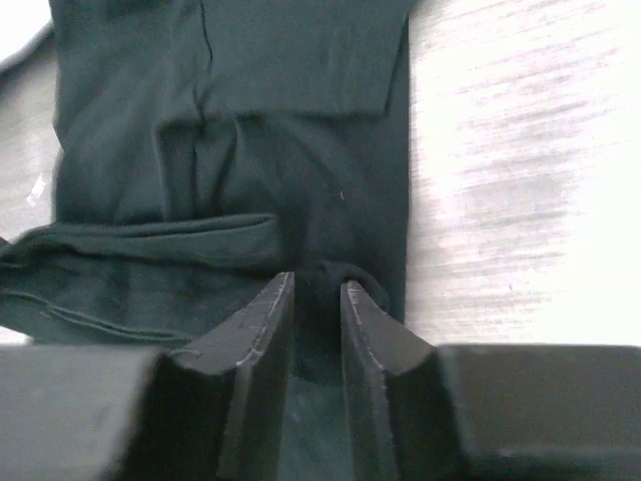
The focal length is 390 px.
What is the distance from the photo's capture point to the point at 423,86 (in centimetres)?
16.8

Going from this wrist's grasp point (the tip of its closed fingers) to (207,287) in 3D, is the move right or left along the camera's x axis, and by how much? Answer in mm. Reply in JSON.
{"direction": "left", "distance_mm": 54}

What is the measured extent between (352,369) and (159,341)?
0.126m

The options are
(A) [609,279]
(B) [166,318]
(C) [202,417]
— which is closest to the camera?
(C) [202,417]

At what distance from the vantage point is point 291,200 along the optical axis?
7.09 inches

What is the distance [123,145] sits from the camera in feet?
0.685

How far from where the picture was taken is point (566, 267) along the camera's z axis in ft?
0.484

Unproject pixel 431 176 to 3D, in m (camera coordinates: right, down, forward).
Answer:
(0.046, -0.027, 0.167)

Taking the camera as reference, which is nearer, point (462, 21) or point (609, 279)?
point (609, 279)

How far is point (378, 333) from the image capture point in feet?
0.292

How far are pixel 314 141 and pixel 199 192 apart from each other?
0.064 metres

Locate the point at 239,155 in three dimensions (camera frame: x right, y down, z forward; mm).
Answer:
(-39, -40, 188)

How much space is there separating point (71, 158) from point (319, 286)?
0.531ft

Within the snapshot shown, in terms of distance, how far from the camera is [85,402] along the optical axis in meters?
0.032

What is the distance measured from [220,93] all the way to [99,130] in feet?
0.256

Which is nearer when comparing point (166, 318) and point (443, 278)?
point (443, 278)

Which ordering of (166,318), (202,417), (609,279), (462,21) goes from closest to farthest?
(202,417)
(609,279)
(462,21)
(166,318)

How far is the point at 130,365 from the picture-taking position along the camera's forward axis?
34 millimetres

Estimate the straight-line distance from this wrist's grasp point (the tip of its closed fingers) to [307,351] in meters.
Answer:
0.035

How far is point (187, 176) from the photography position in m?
0.195

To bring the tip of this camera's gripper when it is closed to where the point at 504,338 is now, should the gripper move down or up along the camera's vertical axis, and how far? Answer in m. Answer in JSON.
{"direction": "down", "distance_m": 0.021}

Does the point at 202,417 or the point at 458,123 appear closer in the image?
the point at 202,417

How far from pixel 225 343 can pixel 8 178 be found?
297 millimetres

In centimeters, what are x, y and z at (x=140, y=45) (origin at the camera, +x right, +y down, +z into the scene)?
(-9.9, -10.7, 21.3)

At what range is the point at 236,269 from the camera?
19.0 centimetres

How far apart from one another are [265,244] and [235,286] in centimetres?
2.9

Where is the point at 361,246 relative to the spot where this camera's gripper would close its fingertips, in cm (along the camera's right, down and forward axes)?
(2.0, -1.5, 2.2)
